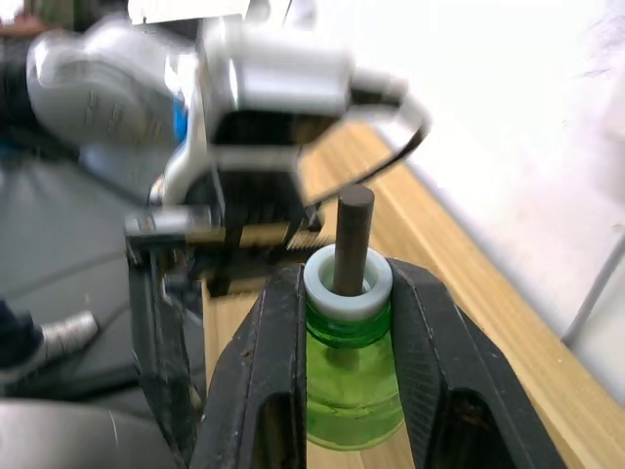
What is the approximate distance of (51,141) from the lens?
23.4 cm

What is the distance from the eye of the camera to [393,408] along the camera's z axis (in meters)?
0.098

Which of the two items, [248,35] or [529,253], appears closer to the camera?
[248,35]

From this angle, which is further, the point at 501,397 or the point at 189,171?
the point at 189,171

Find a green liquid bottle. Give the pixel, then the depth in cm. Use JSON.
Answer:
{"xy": [352, 381], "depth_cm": 9.3}

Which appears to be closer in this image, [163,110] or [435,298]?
[435,298]

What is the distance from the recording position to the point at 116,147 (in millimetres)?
224

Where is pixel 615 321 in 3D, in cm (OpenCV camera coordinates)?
(22.8, 6.8, 28.2)

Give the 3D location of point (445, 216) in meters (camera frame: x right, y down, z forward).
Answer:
(0.152, -0.018, 0.434)

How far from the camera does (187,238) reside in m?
0.141

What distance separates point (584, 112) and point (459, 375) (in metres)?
0.282

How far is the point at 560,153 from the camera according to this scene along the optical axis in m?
0.292

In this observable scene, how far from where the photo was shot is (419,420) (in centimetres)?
6.8

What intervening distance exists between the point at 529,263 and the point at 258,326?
355mm

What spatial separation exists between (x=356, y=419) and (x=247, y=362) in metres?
0.049

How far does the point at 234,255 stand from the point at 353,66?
0.267 ft

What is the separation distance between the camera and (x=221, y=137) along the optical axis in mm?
124

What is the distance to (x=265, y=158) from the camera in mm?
148
